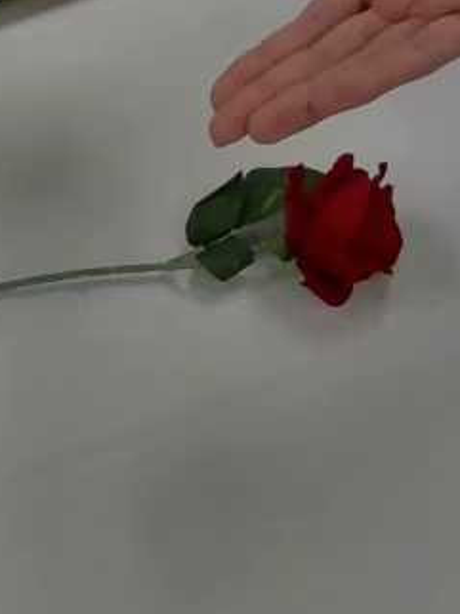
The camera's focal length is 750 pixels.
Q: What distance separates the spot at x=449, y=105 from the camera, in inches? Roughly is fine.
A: Roughly 22 in from the viewpoint.
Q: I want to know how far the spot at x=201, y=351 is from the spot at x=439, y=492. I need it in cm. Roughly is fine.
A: Estimated: 16 cm.
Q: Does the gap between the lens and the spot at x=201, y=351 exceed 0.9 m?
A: no
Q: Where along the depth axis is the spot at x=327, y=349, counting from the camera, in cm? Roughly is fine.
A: Approximately 45 cm.
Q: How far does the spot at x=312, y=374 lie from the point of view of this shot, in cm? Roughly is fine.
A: I'd estimate 45 cm.
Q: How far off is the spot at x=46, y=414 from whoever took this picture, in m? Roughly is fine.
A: It's roughly 0.45 m from the lens.
